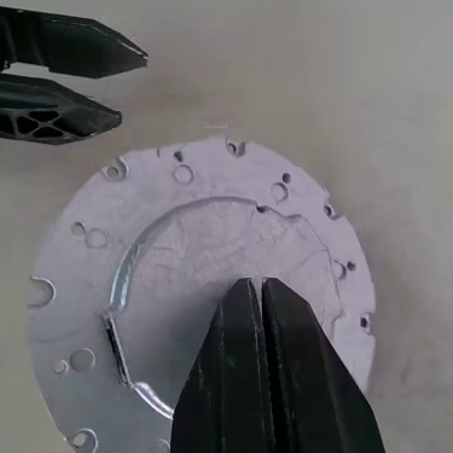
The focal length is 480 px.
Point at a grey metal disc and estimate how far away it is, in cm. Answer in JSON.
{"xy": [143, 254], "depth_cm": 10.6}
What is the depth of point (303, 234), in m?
0.120
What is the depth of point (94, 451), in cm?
9.6
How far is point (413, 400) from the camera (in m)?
0.158
